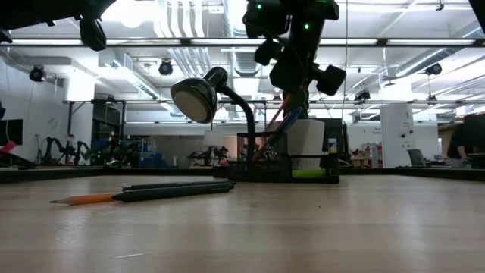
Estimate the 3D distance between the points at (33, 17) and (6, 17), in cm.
3.4
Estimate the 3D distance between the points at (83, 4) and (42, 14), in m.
0.065
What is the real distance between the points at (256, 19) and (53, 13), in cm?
33.3
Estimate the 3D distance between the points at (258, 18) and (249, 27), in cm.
2.3
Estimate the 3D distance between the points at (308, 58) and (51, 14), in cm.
44.1
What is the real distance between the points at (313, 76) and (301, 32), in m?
0.102
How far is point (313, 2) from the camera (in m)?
0.395
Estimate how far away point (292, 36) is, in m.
0.433
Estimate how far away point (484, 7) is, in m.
0.392
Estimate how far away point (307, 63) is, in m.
0.455
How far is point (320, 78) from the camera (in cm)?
46.8
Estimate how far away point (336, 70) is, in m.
0.476
